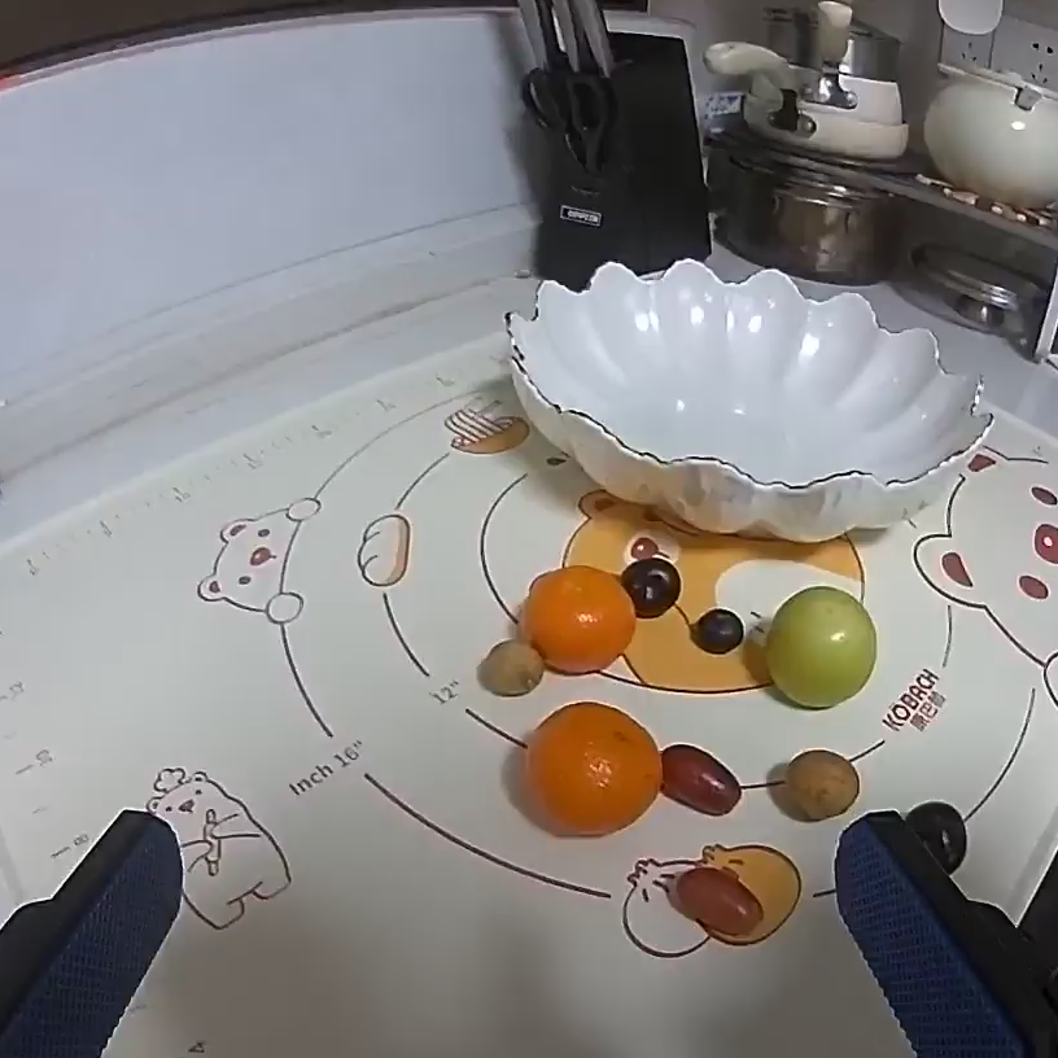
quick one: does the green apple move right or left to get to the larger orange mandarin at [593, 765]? left
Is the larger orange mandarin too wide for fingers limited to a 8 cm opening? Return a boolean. false
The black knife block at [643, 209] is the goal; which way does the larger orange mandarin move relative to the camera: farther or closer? farther
